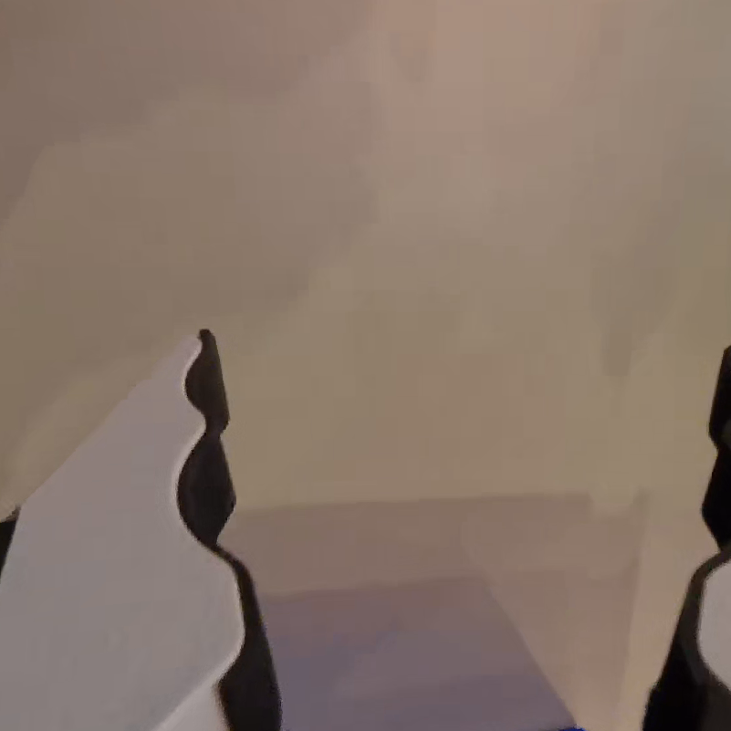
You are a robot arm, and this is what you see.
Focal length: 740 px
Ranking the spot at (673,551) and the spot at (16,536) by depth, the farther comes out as the spot at (673,551).
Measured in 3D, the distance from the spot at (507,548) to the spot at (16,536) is 25.7 cm.
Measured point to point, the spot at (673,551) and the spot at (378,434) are 17.8 cm apart.
